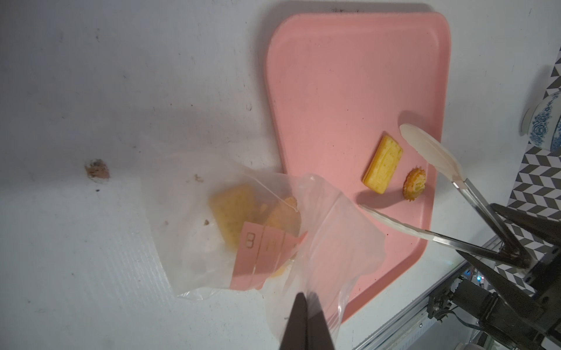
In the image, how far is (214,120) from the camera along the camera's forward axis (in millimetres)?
138

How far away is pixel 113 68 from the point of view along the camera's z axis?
10.7 cm

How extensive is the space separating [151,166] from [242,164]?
59 mm

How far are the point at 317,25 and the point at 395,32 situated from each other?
9.2 cm

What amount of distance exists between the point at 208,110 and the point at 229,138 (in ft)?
0.072

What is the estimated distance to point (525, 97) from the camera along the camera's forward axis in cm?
39.5

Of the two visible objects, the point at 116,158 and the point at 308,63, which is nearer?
the point at 116,158

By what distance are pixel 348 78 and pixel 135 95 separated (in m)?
0.162

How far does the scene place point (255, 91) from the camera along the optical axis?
0.477 ft

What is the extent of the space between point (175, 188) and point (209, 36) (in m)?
0.096

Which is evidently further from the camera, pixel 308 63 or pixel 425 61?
pixel 425 61

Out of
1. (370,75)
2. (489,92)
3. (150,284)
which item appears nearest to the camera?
(150,284)

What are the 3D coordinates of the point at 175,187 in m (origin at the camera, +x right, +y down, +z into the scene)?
(-0.084, 0.002, 0.137)

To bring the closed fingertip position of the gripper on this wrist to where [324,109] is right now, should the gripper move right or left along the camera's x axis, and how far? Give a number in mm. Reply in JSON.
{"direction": "right", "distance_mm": 27}

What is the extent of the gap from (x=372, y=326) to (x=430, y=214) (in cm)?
19.8

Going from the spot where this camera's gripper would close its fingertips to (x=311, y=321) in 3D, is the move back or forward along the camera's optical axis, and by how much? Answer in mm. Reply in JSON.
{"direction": "back", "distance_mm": 22}

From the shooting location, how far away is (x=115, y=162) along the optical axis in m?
0.118

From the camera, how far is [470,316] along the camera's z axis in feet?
1.349

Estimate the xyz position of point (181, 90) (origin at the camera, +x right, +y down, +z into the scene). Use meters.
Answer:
(-0.072, -0.057, 0.124)

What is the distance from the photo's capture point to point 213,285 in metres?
0.167

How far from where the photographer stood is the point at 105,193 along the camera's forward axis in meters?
0.119

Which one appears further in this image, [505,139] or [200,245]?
[505,139]

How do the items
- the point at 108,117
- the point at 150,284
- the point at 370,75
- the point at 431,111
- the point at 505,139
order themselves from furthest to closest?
the point at 505,139
the point at 431,111
the point at 370,75
the point at 150,284
the point at 108,117

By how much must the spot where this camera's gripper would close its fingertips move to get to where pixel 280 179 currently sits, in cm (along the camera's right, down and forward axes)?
(-1.2, -5.5, 7.5)

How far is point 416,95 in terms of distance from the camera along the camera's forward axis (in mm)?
228

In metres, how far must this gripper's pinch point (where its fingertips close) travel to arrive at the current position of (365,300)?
0.232

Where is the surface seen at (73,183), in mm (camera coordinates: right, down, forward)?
(-126, -1, 112)
